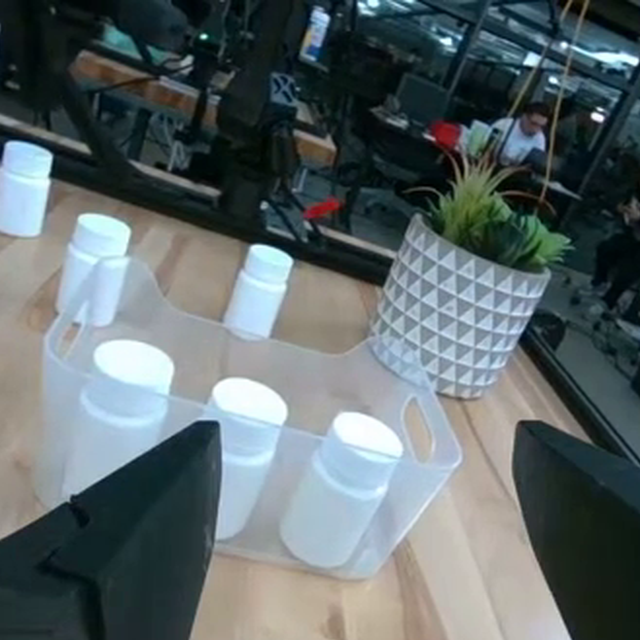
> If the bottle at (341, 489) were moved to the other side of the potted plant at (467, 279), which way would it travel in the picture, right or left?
right
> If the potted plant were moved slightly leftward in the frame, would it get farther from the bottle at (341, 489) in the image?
no
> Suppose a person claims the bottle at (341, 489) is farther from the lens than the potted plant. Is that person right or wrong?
wrong
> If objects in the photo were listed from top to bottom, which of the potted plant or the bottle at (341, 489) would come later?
the bottle
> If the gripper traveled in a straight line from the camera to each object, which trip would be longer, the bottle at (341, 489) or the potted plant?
the potted plant
